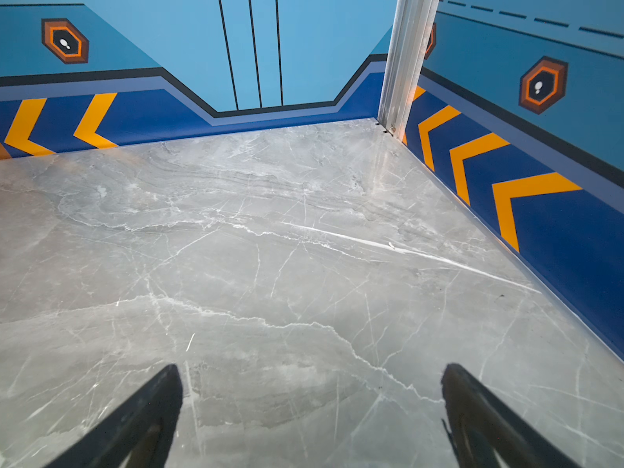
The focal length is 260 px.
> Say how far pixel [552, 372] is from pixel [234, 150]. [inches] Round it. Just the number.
15
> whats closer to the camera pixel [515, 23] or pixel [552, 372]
pixel [552, 372]
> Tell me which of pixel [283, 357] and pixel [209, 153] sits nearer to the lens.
pixel [283, 357]
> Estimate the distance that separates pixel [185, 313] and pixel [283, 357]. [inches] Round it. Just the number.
3
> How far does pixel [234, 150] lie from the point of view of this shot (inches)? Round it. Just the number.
14
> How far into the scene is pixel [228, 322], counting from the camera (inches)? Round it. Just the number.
8
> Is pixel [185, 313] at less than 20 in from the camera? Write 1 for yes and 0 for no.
1
